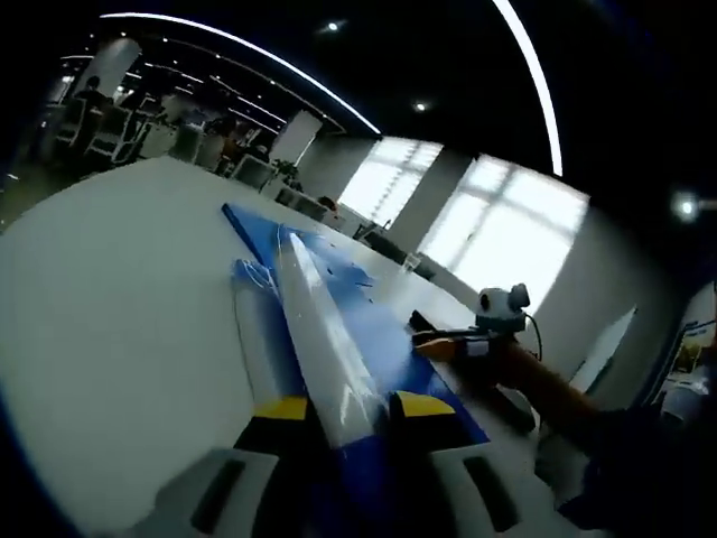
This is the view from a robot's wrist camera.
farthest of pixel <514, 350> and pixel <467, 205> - Pixel <467, 205>.
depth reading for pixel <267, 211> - 0.670 metres.
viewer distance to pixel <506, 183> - 2.375 metres.
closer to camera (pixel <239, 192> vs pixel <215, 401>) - Pixel <215, 401>.
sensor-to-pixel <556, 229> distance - 1.834 metres.
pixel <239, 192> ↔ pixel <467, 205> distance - 2.901 metres.
